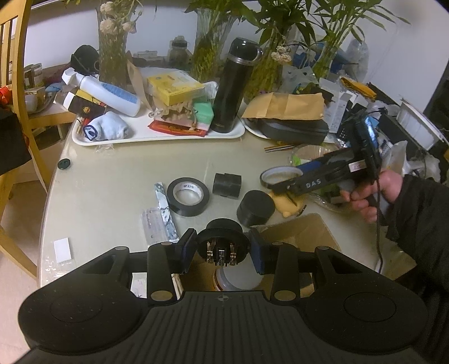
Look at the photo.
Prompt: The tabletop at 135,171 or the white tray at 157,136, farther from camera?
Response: The white tray

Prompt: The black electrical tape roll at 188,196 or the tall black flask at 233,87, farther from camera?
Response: The tall black flask

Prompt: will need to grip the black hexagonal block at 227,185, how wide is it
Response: 48 mm

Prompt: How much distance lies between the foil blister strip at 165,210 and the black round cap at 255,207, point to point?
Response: 143 mm

